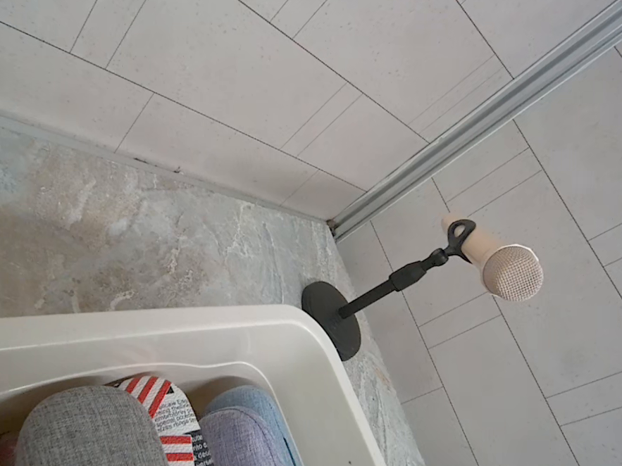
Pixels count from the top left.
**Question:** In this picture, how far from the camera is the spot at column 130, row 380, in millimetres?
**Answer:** around 231 millimetres

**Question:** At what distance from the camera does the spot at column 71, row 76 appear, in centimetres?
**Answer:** around 45.3 centimetres

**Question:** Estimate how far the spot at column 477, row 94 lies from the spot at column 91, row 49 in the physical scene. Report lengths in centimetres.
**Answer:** around 52.7 centimetres

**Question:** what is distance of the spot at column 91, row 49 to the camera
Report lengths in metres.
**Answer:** around 0.445 metres

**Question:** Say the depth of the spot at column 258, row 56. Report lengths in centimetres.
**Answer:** around 52.8 centimetres

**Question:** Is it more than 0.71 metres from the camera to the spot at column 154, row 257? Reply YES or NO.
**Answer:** NO

